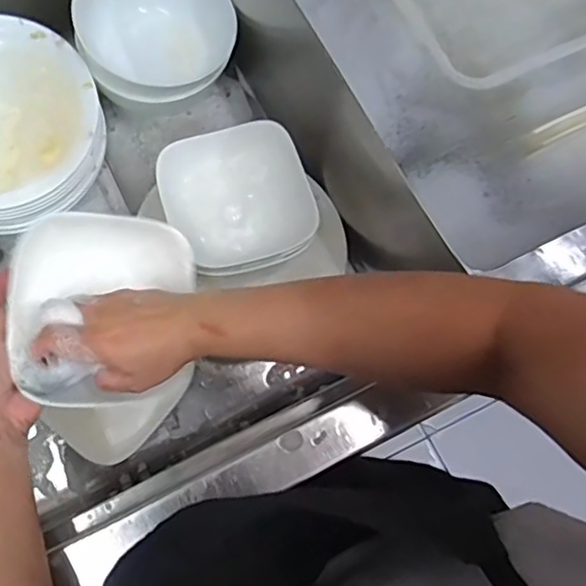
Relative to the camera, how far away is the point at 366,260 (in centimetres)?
69.6

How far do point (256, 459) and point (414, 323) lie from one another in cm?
14.6

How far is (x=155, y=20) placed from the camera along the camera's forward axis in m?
0.686

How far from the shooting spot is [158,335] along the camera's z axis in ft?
1.379

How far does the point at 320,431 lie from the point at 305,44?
368mm

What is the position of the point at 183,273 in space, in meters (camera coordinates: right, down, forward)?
(-0.096, -0.018, 0.501)

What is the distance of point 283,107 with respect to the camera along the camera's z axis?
28.40 inches

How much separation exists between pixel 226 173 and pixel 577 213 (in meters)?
0.353

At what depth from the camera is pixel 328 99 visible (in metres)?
0.608

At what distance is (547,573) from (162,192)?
0.463m

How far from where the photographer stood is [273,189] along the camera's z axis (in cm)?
63.8

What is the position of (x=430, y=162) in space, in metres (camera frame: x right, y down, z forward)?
(0.134, -0.140, 0.660)

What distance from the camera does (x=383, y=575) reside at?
27.7 cm

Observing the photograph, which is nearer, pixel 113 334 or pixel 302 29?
pixel 113 334

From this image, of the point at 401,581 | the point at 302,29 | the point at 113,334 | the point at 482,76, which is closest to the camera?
the point at 401,581

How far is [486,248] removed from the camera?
2.088ft

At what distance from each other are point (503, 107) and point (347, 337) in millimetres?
417

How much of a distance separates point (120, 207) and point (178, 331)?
0.328 meters

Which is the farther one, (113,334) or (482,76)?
(482,76)

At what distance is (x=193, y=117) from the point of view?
0.725 meters

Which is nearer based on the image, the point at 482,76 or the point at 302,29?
the point at 302,29

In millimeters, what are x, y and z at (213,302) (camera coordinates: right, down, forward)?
(-60, 5, 425)

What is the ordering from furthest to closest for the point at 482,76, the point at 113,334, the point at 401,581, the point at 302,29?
the point at 482,76
the point at 302,29
the point at 113,334
the point at 401,581
